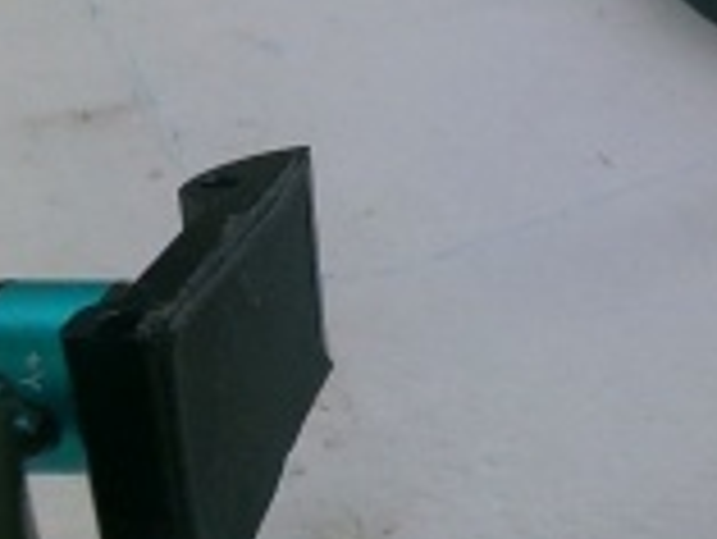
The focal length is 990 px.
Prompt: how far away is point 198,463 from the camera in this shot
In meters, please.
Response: Looks like 0.082 meters.

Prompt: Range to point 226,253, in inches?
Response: 3.5 inches.

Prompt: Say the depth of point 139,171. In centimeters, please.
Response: It's 23.9 centimeters away.

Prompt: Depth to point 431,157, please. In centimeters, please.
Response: Close to 23.9 centimeters.

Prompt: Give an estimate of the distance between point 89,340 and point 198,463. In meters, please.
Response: It's about 0.013 meters.

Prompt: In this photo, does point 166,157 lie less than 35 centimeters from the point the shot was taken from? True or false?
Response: True.

